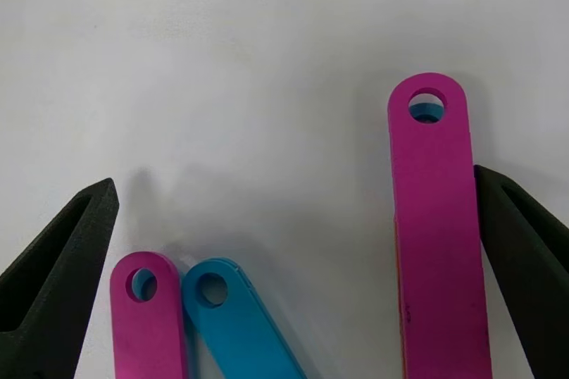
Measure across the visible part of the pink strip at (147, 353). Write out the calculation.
Actual span ≈ 1.9 cm
Opposite edges: (114, 356), (186, 350)
Apparent span = sqrt((186 - 114)^2 + (356 - 350)^2) = 72 px
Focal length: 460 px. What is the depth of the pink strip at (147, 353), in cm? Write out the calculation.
Depth = focal length * actual span / apparent span = 460 * 1.9 / 72 = 12.1 cm
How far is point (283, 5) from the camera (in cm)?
13.0
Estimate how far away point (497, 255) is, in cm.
10.6
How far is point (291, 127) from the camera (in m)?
0.126
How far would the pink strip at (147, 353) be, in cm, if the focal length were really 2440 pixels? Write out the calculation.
Depth = focal length * actual span / apparent span = 2440 * 1.9 / 72 = 64.4 cm
